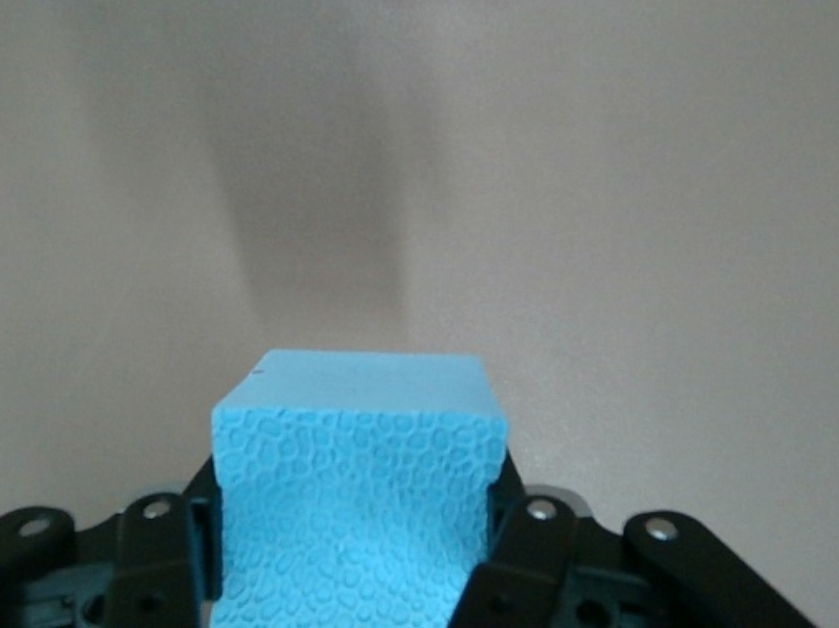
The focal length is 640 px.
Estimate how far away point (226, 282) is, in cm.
27.9
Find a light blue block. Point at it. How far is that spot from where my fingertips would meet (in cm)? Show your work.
Where the fingertips would meet: pixel (366, 480), depth ≈ 16.4 cm
Light blue block: pixel (358, 461), depth ≈ 12.2 cm
Forward = object depth − fingertip depth = 12.2 − 16.4 = -4.2 cm
Right of the fingertips ≈ 0.1 cm
Down from the fingertips ≈ -2.0 cm
Total distance = √(forward² + right² + down²) = √((-4.2)² + 0.1² + (-2.0)²) = 4.7 cm
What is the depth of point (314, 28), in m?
0.268
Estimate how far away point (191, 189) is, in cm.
27.5
